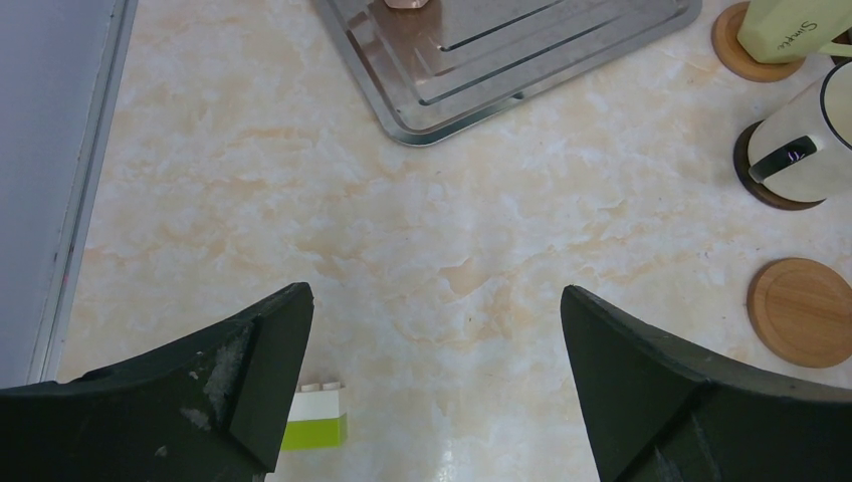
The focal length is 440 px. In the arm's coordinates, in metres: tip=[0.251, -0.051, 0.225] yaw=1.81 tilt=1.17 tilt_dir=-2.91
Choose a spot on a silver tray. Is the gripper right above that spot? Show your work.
Silver tray: at (451, 60)
Spot straight below the gripper: (429, 342)
Offset right in the image: about 0.019 m
Offset up in the image: about 0.264 m
Image right, in the arm's axes = (cos(yaw), sin(yaw)) = (cos(1.81), sin(1.81)) = (-0.237, 0.972)
Image up, in the arm's axes = (-sin(yaw), cos(yaw)) = (-0.972, -0.237)
Move = offset right * image right + offset up * image up = 0.019 * (-0.237, 0.972) + 0.264 * (-0.972, -0.237) = (-0.261, -0.044) m
Goal = tip + move = (0.251, -0.051) + (-0.261, -0.044) = (-0.010, -0.095) m
Distance to move = sqrt((-0.261)^2 + (-0.044)^2) = 0.265 m
Lined up (within 0.02 m)? 0.265 >= 0.02, so no
